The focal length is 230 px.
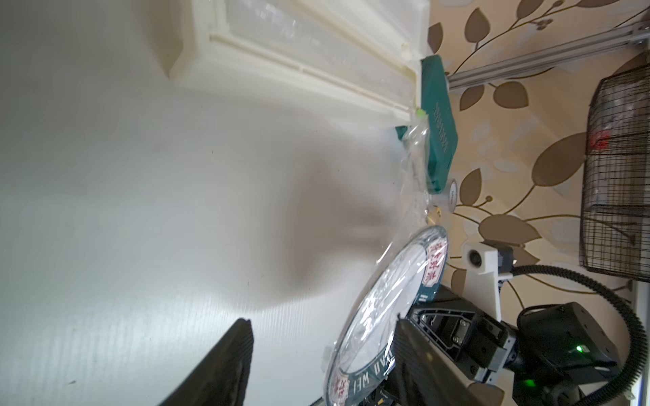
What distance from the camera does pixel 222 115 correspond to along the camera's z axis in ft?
0.706

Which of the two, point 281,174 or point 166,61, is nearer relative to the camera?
point 166,61

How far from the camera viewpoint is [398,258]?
0.190m

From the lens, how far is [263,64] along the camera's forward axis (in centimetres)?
15.9

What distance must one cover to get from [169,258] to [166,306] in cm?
3.8

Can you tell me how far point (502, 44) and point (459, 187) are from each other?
36.8cm

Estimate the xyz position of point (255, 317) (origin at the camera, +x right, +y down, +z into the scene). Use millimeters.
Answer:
(-77, 122, 256)

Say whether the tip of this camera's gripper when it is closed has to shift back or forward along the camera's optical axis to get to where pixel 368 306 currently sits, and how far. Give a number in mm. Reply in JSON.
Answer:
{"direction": "forward", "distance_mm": 85}

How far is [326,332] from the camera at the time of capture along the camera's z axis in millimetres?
349

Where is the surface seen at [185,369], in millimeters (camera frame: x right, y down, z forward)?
(-126, 143, 207)

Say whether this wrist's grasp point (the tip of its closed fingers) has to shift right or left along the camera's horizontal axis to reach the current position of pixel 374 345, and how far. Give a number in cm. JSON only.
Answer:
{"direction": "right", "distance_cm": 4.8}

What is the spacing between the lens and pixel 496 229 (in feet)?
2.138

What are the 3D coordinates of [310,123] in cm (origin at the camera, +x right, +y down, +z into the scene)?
(-1.7, -9.6, 29.8)

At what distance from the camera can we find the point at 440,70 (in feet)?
1.620

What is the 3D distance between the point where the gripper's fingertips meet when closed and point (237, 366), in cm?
3.4

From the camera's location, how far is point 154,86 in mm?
176

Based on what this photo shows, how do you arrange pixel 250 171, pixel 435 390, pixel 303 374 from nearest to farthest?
1. pixel 435 390
2. pixel 250 171
3. pixel 303 374

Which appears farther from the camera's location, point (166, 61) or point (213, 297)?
point (213, 297)

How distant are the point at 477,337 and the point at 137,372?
346 millimetres

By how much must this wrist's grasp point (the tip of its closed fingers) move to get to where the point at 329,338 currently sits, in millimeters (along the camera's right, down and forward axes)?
(9, 149, 260)

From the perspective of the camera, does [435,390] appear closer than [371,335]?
Yes

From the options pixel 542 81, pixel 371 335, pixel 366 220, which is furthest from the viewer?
pixel 542 81

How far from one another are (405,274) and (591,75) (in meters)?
0.765

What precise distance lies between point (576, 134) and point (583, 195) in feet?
0.544

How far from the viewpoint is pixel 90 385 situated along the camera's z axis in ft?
0.531

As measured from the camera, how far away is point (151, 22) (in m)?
0.172

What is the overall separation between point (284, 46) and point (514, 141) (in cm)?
74.3
